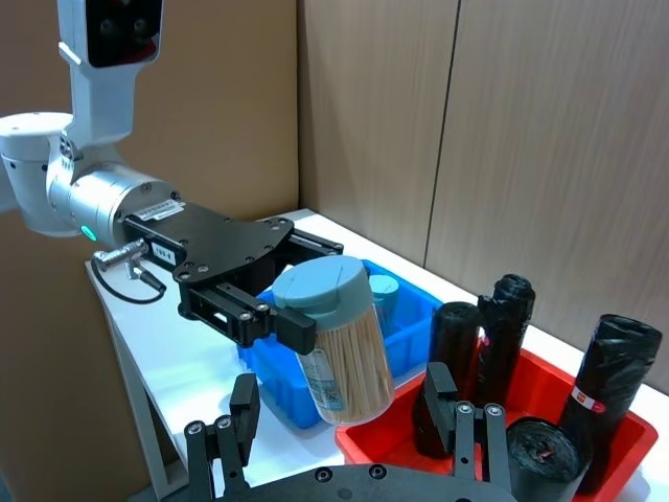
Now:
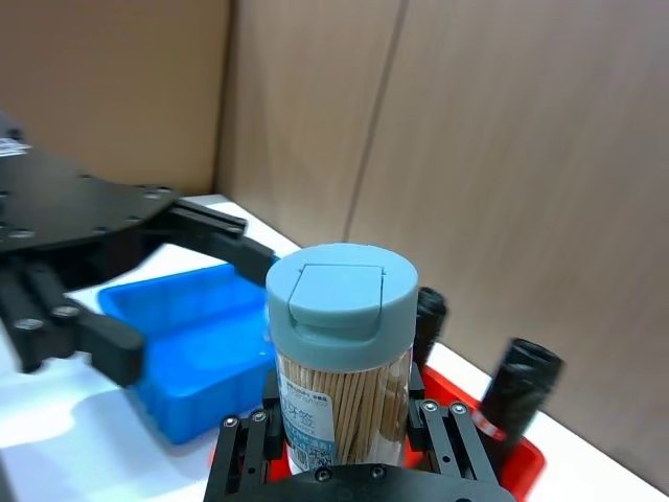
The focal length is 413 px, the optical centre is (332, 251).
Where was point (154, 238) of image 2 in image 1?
[280, 261]
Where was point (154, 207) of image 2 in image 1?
[279, 237]
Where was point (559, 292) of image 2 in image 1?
[658, 265]
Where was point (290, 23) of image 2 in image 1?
[352, 44]
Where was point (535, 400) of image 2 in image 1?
[633, 372]
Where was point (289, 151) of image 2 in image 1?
[365, 160]
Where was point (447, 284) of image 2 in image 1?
[536, 271]
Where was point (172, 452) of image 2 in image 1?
[301, 435]
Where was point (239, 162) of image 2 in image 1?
[321, 177]
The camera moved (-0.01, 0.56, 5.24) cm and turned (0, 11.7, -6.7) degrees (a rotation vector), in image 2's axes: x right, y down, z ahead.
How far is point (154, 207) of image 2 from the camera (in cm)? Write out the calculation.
In image 1: (279, 237)
Lens distortion: small
Without the rotation = (279, 237) rotated by (0, -11.7, 6.7) degrees = (192, 225)
Shift in x = 192 - 154 = 38 px
Pixels from centre = 192 - 332 = -140 px
Depth = (focal length * move right - pixels from centre * move ahead) / shift = (413 * (-0.01) - (-140) * 5.24) / 38 = (-4.13 - (-733.6)) / 38 = 729.47 / 38 = 19.2 cm
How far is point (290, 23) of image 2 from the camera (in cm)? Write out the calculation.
In image 1: (352, 44)
Lens distortion: small
Without the rotation = (352, 44) rotated by (0, -11.7, 6.7) degrees = (292, 42)
Shift in y = 42 - 23 = 19 px
Pixels from centre = 42 - 251 = -209 px
Depth = (focal length * move down - pixels from centre * move ahead) / shift = (413 * 0.56 - (-209) * 5.24) / 19 = (231.28 - (-1095.16)) / 19 = 1326.44 / 19 = 69.8 cm
